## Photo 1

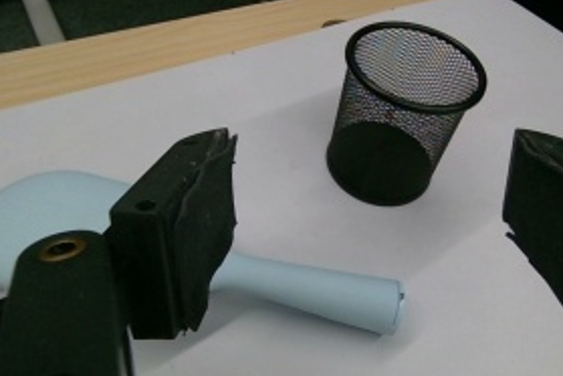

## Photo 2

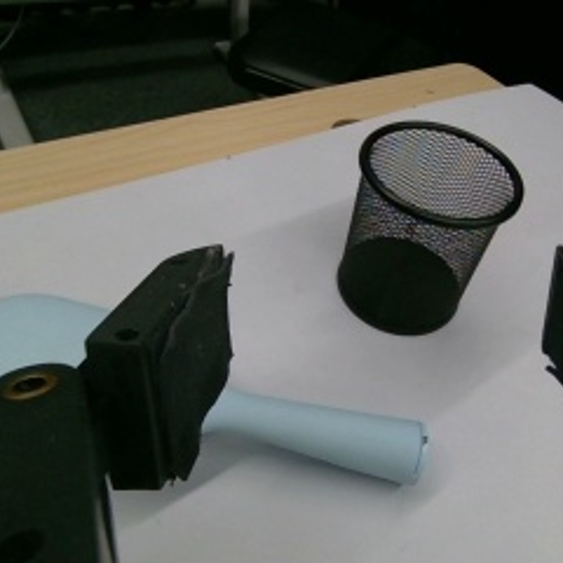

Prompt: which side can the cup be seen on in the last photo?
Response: right

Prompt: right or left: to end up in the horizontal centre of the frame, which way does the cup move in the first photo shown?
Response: left

